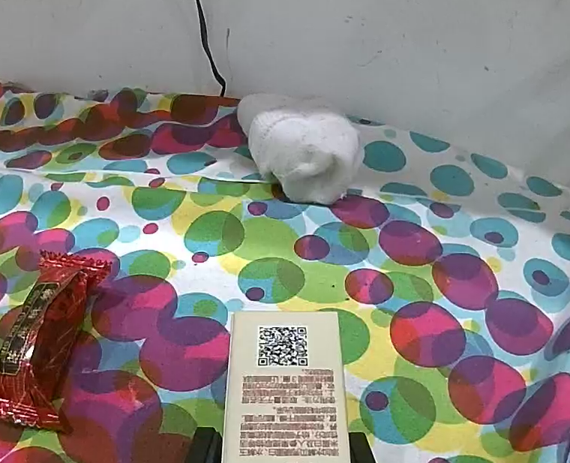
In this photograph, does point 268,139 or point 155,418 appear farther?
point 268,139

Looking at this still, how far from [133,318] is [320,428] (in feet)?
0.292

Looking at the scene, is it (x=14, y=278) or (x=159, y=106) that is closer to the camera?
(x=14, y=278)

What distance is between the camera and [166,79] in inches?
11.28

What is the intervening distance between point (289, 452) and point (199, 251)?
0.108m

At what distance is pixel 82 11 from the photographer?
0.264 metres

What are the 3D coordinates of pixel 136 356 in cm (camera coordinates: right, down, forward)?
(-5.0, 4.1, 14.4)

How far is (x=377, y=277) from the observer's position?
0.178m

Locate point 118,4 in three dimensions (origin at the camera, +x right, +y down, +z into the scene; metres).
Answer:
(-0.102, -0.150, 0.257)

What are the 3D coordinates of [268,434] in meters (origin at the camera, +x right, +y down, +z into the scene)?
(-0.004, 0.045, 0.095)

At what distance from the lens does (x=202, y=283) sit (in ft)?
0.564

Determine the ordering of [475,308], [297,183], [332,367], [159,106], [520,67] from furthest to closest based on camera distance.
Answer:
[159,106]
[520,67]
[297,183]
[475,308]
[332,367]

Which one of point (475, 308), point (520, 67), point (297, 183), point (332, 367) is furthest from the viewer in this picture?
point (520, 67)

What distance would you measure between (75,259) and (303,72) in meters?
0.172

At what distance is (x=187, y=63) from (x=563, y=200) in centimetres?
23.9

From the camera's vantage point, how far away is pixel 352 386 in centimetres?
14.0

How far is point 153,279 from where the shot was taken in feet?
0.566

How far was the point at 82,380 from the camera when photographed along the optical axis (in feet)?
0.446

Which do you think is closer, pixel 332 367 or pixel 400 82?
pixel 332 367

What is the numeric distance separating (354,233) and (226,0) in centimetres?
15.9

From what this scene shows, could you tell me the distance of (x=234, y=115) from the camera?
27.2cm

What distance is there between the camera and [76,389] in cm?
13.3

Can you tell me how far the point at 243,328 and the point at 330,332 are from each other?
0.023 m
